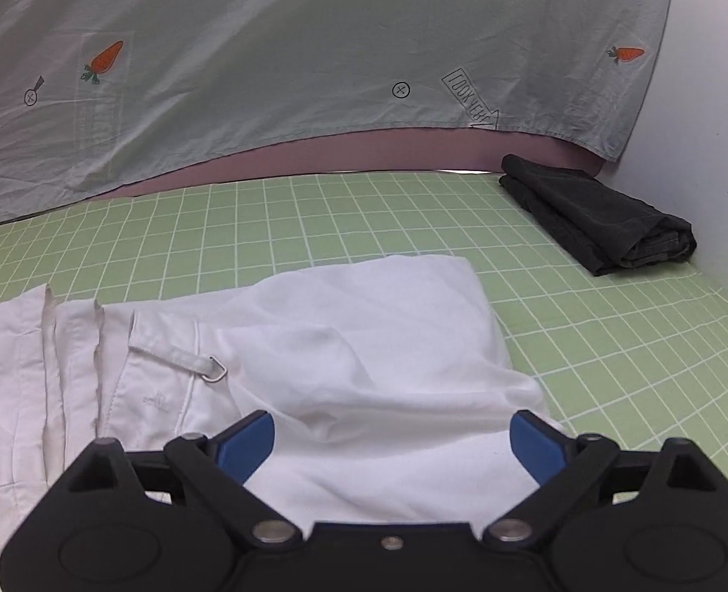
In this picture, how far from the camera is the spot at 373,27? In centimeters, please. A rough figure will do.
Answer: 48cm, roughly.
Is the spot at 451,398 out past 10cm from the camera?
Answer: yes
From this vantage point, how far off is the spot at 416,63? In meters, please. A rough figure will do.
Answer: About 0.54m.
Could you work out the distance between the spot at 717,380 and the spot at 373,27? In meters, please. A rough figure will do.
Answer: Close to 0.62m.
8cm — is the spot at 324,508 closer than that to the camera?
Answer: no
